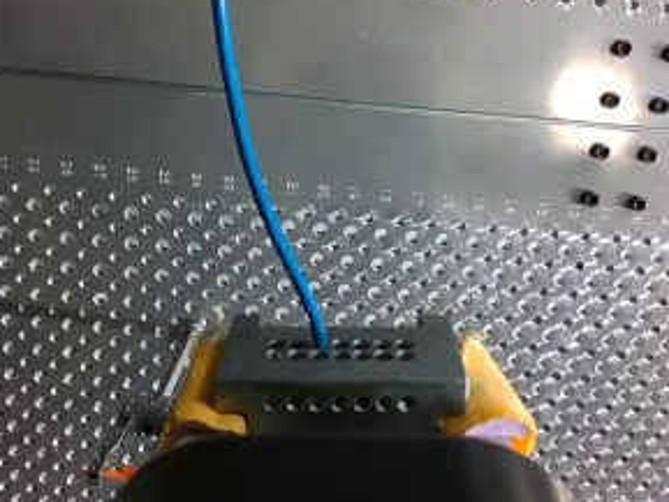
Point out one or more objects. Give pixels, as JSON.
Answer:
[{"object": "blue cable", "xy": [244, 153]}, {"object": "grey connector", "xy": [341, 378]}]

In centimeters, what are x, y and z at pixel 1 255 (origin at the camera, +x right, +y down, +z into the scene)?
(-21.5, 0.3, 44.9)

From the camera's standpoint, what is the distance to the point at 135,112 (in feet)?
1.392

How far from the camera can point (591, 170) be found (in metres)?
0.438

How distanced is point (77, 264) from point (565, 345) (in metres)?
0.329

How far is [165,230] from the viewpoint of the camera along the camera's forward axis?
0.445 m

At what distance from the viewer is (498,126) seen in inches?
16.92

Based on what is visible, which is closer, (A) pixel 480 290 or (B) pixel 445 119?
(B) pixel 445 119

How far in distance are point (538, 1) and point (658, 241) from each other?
0.562 ft

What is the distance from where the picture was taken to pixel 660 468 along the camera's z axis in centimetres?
50.3

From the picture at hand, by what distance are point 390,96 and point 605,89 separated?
0.129 metres

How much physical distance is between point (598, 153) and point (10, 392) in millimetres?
417

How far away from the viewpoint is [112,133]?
428 millimetres

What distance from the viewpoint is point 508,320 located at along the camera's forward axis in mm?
470

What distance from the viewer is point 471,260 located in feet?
1.491

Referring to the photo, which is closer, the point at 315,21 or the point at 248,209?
the point at 315,21

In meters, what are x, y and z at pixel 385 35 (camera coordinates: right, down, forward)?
(0.030, -0.126, 0.414)
